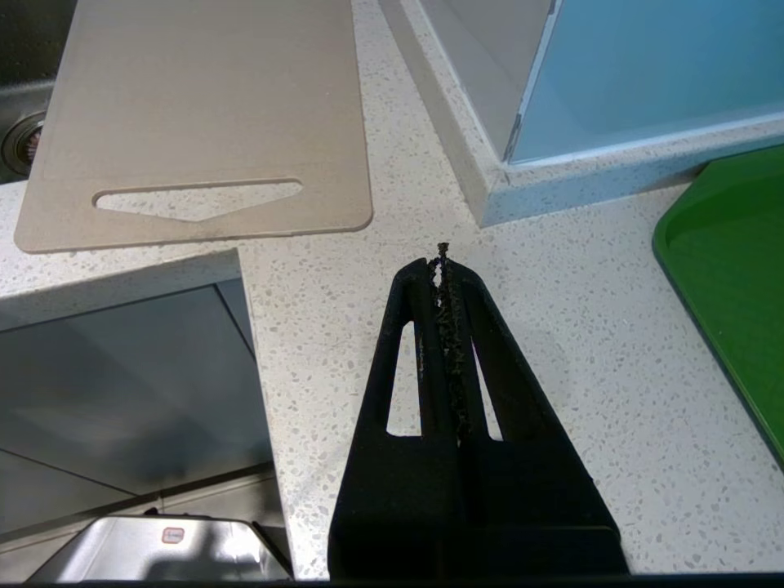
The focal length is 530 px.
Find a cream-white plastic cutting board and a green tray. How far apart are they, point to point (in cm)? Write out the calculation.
Cream-white plastic cutting board: pixel (207, 99), depth ≈ 40.9 cm
Green tray: pixel (781, 235), depth ≈ 37.2 cm
Difference across the image ≈ 43.9 cm
Depth difference = 40.9 − 37.2 = 3.7 cm
Distance = √(difference across the image² + depth difference²) = √(43.9² + 3.7²) = 44.1 cm
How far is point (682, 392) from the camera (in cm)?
31.4
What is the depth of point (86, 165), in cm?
37.4
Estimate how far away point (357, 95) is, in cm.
41.6
